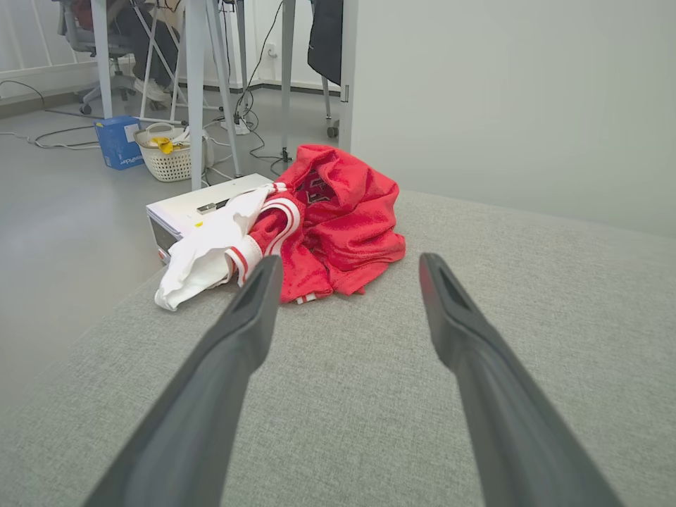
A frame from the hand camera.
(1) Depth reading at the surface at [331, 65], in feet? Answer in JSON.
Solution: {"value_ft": 5.6}
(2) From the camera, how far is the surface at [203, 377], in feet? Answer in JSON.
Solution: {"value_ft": 0.2}
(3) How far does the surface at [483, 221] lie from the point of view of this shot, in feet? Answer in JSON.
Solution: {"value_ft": 1.3}
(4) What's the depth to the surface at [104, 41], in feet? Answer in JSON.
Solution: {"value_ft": 4.0}
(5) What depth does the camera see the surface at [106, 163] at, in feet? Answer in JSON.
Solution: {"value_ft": 4.4}
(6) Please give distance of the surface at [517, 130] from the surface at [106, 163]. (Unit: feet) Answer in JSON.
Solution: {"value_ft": 4.8}
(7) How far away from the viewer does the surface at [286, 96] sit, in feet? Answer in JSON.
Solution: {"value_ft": 4.6}
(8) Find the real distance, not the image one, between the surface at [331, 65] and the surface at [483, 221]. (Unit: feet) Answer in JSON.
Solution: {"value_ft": 5.2}
